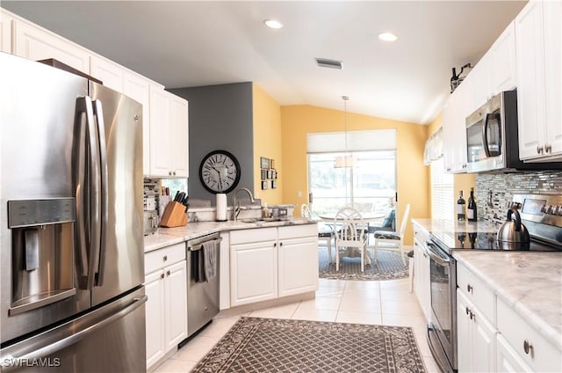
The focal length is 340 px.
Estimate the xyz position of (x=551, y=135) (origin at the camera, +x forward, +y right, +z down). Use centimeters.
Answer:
(141, 113, -21)

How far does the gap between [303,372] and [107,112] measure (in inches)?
78.6

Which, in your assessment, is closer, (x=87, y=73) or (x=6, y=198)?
(x=6, y=198)

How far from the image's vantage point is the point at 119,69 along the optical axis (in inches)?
97.2

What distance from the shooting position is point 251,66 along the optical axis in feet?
15.6

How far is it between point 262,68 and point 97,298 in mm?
3985

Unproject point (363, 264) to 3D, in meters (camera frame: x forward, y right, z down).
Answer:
(4.95, 1.20, 1.14)

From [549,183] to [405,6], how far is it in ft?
5.09

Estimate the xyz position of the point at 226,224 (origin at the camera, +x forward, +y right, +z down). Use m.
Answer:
(3.50, -0.57, 0.40)

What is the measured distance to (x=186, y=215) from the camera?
3531 mm

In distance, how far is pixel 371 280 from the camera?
14.9 ft

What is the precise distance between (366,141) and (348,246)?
2706 mm

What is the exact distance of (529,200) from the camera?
2.25 metres

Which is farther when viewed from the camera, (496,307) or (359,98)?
(359,98)

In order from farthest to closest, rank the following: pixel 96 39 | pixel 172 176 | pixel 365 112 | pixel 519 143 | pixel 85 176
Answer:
pixel 365 112 → pixel 96 39 → pixel 172 176 → pixel 519 143 → pixel 85 176

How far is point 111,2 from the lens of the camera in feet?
9.93

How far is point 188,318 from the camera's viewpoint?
266cm

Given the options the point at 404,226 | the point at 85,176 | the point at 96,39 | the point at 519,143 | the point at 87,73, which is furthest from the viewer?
the point at 404,226

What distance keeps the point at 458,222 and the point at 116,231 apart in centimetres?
302

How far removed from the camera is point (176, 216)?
3312 mm

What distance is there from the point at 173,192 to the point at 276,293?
333 cm

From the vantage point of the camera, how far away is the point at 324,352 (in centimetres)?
254

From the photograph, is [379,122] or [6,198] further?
[379,122]
